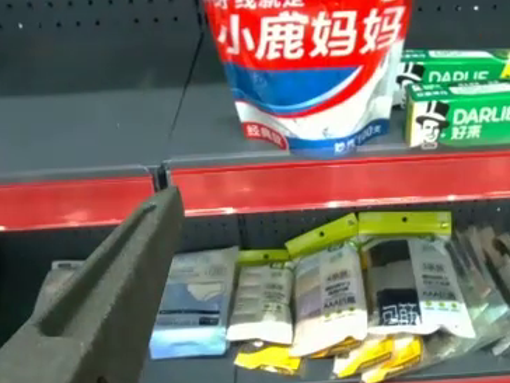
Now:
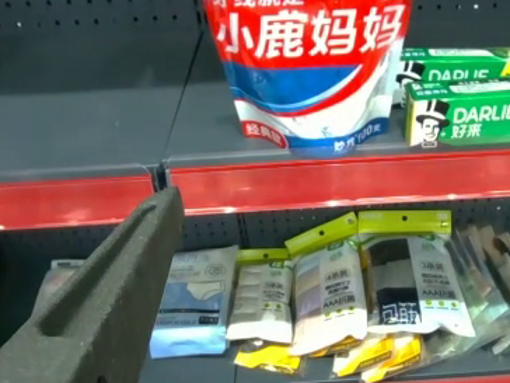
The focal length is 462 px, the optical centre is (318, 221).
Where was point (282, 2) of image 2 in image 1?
[282, 3]
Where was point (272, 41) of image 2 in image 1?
[273, 42]
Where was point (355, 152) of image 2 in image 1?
[355, 153]
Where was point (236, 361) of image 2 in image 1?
[236, 362]
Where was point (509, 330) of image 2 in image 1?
[509, 331]
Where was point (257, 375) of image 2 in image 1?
[257, 376]
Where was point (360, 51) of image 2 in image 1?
[360, 52]
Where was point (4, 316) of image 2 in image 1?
[5, 317]
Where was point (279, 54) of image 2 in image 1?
[280, 55]
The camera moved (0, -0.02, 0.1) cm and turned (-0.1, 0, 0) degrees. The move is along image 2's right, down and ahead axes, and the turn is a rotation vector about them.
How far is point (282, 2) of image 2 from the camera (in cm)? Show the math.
Same point in image 1: (282, 3)
Lens distortion: small
Without the rotation = (282, 3) rotated by (0.1, 0, 0) degrees = (282, 2)
Shift in x = 282 - 282 = 0 px, too small to triangulate
Estimated depth: about 30.1 cm
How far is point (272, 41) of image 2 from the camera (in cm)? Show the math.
Same point in image 1: (273, 42)
Lens distortion: small
Without the rotation = (273, 42) rotated by (0.1, 0, 0) degrees = (273, 41)
Shift in x = 273 - 272 = 1 px, too small to triangulate
Estimated depth: about 31.3 cm
